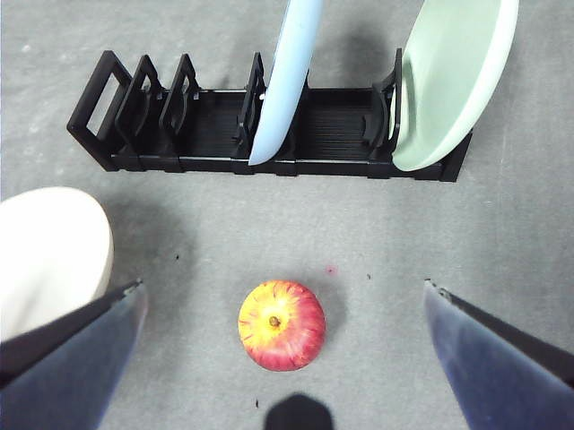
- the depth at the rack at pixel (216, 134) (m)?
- 0.482 m
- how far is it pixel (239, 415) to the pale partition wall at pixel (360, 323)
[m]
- I don't see any pale partition wall in this image.
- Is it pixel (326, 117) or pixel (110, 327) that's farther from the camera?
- pixel (326, 117)
